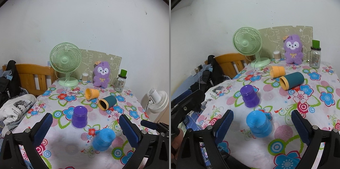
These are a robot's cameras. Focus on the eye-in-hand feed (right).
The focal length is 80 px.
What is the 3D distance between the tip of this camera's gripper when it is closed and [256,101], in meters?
0.188

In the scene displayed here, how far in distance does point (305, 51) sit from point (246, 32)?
45.8cm

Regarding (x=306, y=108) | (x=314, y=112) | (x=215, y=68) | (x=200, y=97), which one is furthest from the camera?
(x=215, y=68)

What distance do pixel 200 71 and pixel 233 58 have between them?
2.539ft

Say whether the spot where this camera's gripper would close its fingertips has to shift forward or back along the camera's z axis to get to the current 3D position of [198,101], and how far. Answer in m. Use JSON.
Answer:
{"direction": "back", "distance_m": 0.040}

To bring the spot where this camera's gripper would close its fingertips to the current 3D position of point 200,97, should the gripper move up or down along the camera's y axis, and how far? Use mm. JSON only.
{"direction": "up", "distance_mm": 27}

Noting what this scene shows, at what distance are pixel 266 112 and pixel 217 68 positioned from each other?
93.9 centimetres

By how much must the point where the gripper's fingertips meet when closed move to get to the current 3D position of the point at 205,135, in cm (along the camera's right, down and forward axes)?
(-6.2, 0.5, -7.0)

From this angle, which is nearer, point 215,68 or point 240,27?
point 240,27

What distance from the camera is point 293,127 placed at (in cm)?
20.4

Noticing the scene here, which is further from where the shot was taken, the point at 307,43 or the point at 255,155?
the point at 307,43

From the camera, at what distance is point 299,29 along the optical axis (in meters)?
0.414

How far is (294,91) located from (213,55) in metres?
1.104

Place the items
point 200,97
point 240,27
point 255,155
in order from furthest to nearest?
point 240,27 → point 255,155 → point 200,97

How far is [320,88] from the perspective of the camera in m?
0.284

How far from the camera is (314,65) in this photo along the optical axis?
1.299 ft

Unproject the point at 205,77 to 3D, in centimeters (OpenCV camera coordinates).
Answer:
(-69.8, -10.3, 95.4)

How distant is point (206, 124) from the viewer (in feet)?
0.990

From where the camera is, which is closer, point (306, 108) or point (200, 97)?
point (200, 97)

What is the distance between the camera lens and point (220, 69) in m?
1.050

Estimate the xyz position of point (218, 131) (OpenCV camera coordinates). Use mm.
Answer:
(-40, 47, 65)

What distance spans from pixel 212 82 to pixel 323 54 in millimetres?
1230

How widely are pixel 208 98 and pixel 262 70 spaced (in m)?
0.495

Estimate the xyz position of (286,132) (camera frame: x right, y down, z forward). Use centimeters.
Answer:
(9.3, 14.6, 20.1)

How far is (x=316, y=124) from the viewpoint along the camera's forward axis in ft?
0.582

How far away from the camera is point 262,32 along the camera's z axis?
0.567 meters

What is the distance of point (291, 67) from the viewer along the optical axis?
0.490 metres
